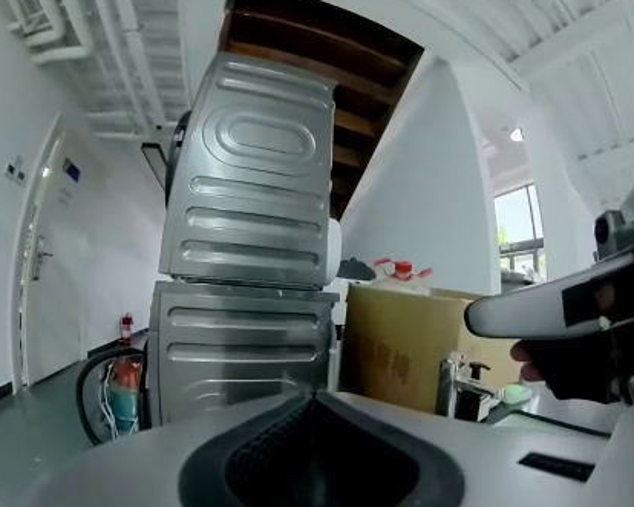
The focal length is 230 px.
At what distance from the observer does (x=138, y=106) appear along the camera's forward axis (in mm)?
1513

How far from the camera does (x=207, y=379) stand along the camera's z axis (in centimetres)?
51.7

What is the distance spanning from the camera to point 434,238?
1300mm

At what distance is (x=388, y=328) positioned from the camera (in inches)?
28.05

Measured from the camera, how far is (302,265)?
0.665 metres

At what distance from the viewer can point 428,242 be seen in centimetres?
133.7

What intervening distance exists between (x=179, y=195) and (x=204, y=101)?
13.00 inches

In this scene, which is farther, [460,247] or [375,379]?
[460,247]

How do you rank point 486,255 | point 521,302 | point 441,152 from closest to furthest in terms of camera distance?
1. point 521,302
2. point 486,255
3. point 441,152

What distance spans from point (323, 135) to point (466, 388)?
0.840 metres

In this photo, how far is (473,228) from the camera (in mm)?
1051

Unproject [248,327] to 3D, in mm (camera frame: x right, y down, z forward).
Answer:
(-183, 195, 581)

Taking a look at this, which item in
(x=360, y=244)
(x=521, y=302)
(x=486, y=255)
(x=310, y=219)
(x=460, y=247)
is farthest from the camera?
(x=360, y=244)

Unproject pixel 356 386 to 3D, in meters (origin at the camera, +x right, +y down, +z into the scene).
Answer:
(0.160, 0.533, 0.831)

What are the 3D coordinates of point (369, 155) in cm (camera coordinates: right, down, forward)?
(43.0, -80.6, 182.1)

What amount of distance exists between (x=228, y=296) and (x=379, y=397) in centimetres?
59.9

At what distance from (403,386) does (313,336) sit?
317 mm

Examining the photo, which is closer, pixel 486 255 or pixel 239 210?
pixel 239 210

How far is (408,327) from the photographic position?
63.8 centimetres

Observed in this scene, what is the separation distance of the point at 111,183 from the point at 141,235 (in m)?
1.044

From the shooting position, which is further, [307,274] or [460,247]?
[460,247]

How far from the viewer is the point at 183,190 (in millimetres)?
573

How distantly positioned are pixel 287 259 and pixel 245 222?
15.5 cm
